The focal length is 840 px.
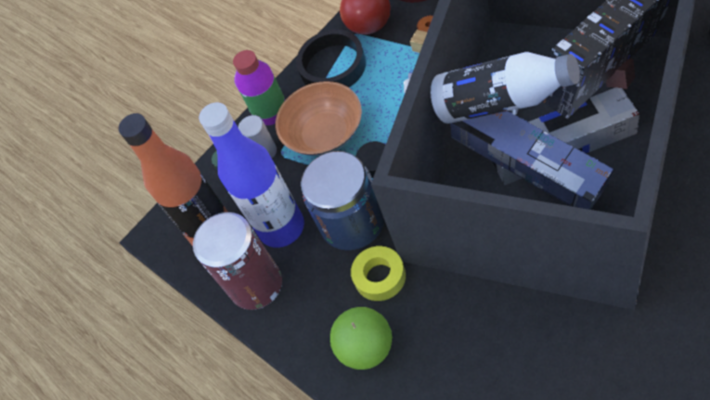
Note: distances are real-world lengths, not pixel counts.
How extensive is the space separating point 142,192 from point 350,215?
1.26 m

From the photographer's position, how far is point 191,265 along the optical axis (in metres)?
1.03

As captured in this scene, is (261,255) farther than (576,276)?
Yes

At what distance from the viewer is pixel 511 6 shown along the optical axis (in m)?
1.08

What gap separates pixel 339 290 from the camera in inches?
38.01

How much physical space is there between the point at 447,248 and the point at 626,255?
0.19m

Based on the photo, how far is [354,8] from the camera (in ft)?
3.64

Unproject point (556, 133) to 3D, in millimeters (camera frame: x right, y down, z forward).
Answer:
(230, -76, 960)

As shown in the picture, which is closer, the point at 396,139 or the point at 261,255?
the point at 396,139

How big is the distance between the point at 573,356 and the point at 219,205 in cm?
43.7

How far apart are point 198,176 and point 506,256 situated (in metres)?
0.35

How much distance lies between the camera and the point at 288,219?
979mm

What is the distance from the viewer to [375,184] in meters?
0.82

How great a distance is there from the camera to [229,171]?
2.909ft

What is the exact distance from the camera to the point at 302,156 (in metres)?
1.07

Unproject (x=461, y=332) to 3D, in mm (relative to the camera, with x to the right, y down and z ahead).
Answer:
(116, 144, 907)

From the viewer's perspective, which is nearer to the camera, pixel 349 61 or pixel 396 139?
pixel 396 139
